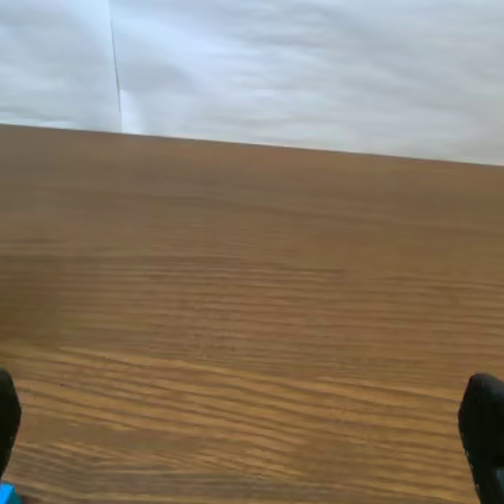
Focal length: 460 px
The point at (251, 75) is 0.09 meters above the tabletop.
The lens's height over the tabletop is 0.24 meters.
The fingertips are 0.16 meters off the tabletop.
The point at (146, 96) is 0.05 meters above the tabletop.
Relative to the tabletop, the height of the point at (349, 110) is 0.05 meters.
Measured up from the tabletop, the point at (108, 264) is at 0.00 meters.
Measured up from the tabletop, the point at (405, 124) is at 0.04 meters.
